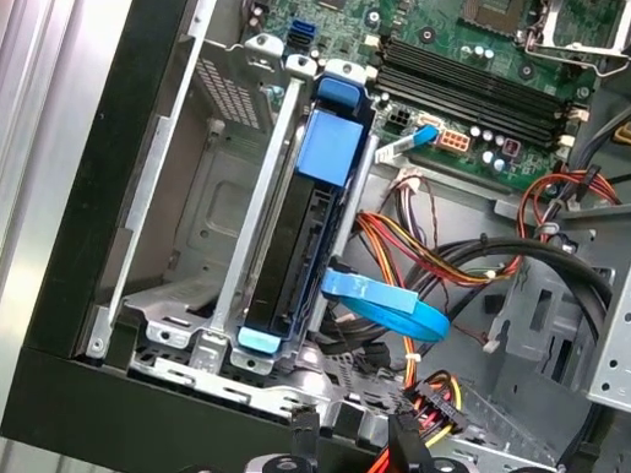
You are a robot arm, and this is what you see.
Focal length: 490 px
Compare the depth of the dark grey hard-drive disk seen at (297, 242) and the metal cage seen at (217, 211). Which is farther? The metal cage.
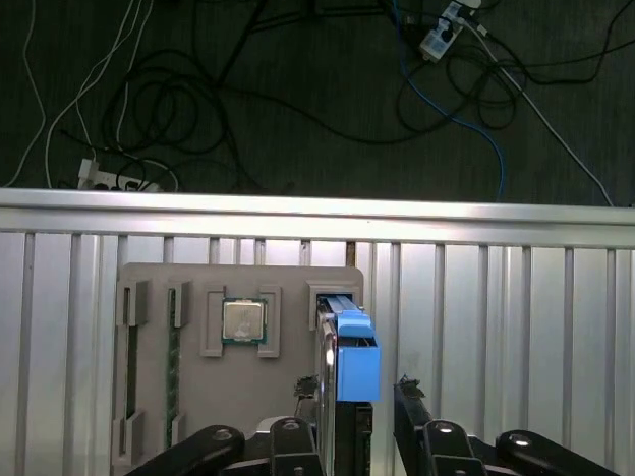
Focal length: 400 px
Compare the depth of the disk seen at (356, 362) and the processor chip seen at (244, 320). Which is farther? The processor chip.
